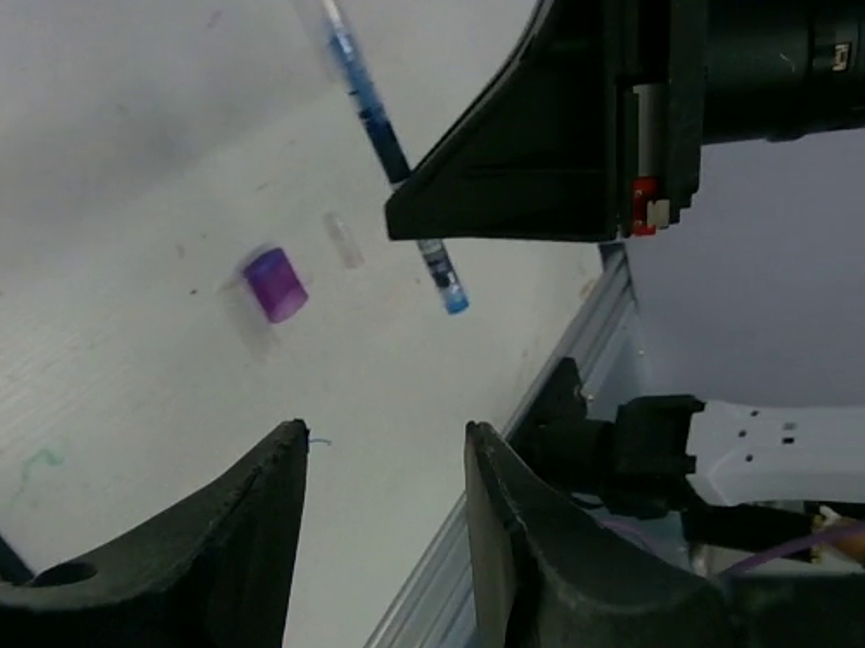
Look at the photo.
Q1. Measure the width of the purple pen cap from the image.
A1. The purple pen cap: about 2.4 cm.

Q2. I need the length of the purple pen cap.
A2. That's around 3.5 cm.

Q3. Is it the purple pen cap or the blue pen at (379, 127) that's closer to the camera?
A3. The blue pen is the nearer one.

